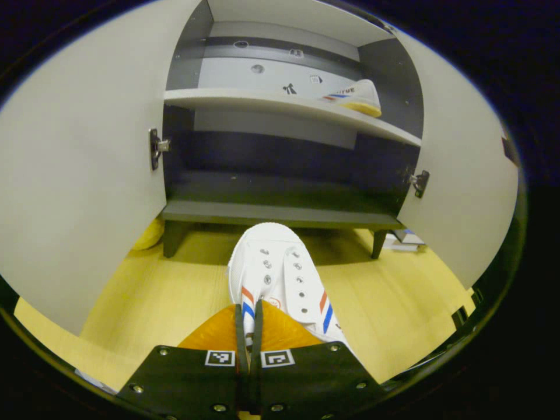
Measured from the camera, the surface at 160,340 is 15.5 cm away.
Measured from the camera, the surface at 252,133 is 46.9 cm away.
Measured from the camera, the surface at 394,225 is 33.5 cm away.
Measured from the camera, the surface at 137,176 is 17.7 cm away.
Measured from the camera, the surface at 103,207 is 11.8 cm away.
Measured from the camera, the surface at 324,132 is 50.4 cm away.
